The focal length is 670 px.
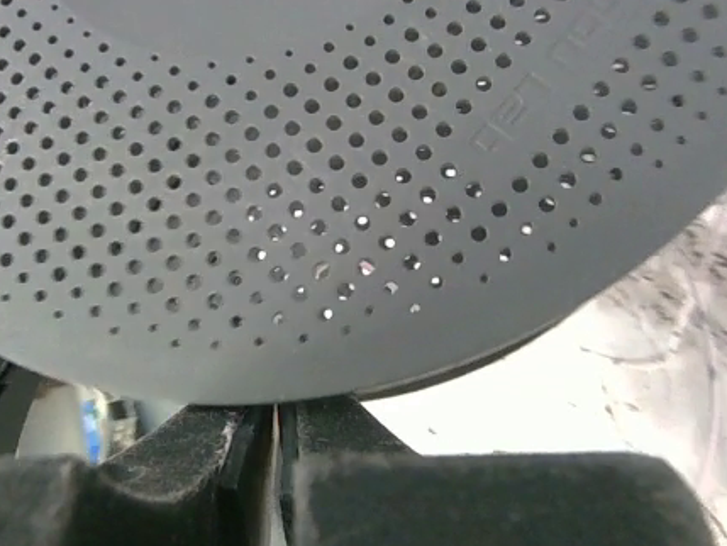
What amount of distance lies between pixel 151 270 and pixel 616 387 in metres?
0.194

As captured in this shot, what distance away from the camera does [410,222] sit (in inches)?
3.90

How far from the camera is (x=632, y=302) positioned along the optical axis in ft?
0.776

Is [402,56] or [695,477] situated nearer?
[402,56]

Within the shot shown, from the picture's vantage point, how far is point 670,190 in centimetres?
9.6

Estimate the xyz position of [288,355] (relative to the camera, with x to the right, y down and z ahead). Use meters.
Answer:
(-0.011, 0.012, 0.097)

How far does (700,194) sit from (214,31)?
78mm

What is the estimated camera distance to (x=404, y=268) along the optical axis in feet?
0.318

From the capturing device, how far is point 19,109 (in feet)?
0.359

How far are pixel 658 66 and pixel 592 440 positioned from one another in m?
0.188

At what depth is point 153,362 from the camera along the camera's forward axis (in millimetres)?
100

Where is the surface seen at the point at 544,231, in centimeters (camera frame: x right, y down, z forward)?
(2.5, -0.6, 9.6)

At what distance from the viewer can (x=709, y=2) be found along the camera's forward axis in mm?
98

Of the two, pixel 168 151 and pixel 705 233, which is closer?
pixel 168 151

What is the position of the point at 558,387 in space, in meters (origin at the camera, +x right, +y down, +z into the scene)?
(0.076, 0.045, 0.269)

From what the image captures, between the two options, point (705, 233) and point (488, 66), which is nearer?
point (488, 66)

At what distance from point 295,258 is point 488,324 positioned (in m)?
0.029

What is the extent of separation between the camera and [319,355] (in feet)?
0.317

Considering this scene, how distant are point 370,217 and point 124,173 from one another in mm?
41

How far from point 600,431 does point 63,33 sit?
0.224 m

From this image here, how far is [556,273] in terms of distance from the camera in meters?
0.095
